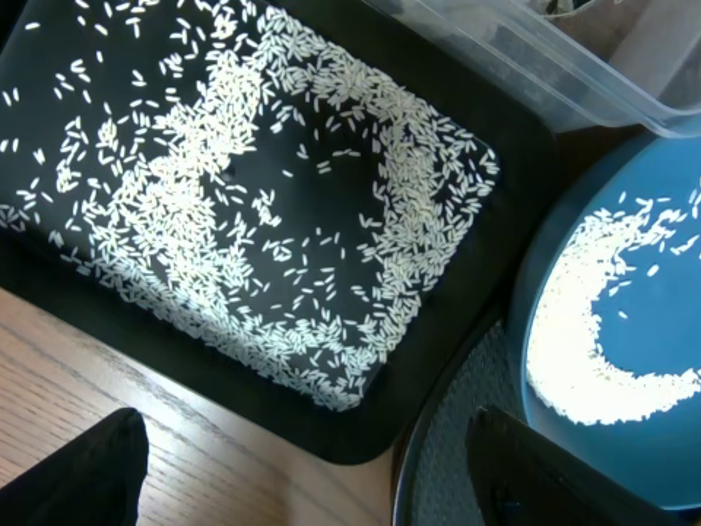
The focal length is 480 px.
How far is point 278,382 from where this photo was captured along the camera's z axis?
0.842ft

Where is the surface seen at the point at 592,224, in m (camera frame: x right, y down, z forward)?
(0.118, -0.019, 0.244)

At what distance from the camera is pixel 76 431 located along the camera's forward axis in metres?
0.247

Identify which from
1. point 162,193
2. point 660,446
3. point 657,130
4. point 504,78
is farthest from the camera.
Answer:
point 660,446

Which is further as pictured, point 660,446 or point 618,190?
point 660,446

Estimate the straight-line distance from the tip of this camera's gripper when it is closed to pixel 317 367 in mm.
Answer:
166

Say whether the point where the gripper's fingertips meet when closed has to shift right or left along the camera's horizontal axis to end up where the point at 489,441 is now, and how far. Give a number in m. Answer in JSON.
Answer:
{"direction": "right", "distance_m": 0.035}

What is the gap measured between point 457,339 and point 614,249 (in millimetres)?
93

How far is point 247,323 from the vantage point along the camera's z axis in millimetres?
250

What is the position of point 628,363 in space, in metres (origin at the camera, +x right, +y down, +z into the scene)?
(0.154, 0.056, 0.277)

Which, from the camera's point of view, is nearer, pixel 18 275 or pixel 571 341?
pixel 18 275

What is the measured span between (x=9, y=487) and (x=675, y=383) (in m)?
0.324

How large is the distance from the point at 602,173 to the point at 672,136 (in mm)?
56

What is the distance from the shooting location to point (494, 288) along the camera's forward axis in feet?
0.850

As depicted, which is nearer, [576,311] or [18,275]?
[18,275]

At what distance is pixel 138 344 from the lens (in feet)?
0.740

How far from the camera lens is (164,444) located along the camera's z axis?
25.5 cm

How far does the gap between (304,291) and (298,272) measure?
0.011 m

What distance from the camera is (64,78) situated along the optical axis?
0.730 feet

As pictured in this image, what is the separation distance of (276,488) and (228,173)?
0.178 m

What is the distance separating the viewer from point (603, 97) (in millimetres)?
171

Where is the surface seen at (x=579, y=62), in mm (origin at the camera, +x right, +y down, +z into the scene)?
(75, -67, 163)

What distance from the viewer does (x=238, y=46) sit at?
9.12 inches

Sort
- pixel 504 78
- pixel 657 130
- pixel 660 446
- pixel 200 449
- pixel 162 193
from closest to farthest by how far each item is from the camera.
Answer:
pixel 657 130, pixel 504 78, pixel 162 193, pixel 200 449, pixel 660 446

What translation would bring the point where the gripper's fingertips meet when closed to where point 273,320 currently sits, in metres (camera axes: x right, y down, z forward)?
(-0.032, -0.003, 0.157)

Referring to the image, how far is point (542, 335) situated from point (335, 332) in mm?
108

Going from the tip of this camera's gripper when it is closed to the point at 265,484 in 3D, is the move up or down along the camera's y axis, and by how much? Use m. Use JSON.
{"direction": "down", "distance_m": 0.092}
